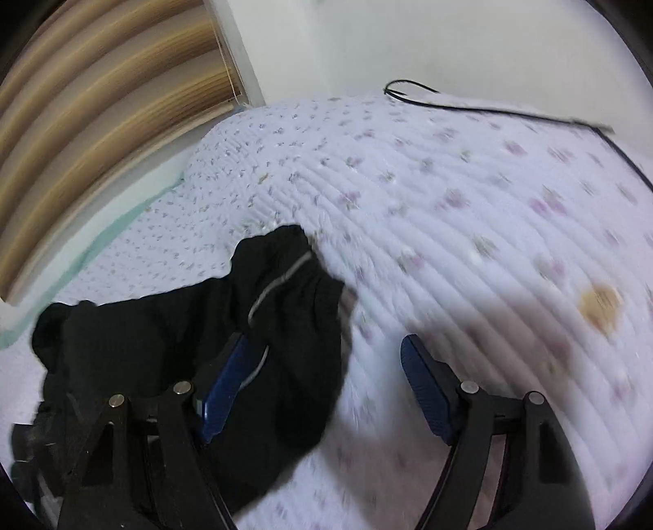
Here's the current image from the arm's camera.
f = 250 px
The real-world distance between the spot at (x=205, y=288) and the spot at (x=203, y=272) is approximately 22 cm.
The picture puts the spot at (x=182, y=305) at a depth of 15 cm.
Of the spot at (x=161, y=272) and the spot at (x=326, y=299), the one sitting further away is the spot at (x=161, y=272).
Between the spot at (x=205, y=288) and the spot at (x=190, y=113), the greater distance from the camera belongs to the spot at (x=190, y=113).
